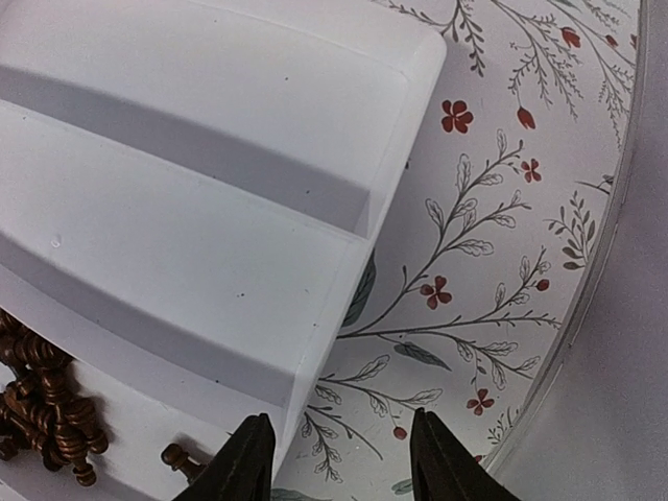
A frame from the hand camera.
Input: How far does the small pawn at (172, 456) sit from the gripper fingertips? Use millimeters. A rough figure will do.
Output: approximately 96 mm
